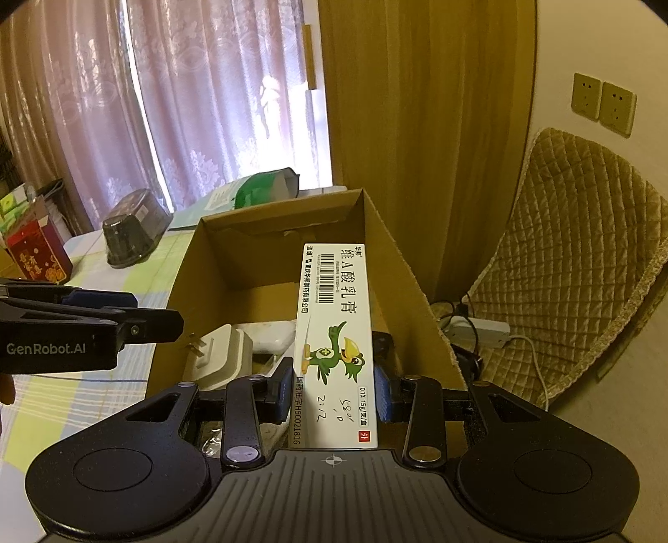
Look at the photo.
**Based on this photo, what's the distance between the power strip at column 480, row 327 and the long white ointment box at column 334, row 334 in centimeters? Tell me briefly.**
approx 64.4 cm

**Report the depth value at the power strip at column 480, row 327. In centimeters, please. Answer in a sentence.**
That's 67.7 cm.

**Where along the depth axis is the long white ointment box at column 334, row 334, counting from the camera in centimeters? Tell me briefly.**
13.9 cm, roughly.

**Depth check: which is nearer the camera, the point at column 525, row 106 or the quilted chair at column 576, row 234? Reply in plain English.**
The quilted chair at column 576, row 234, by the look of it.

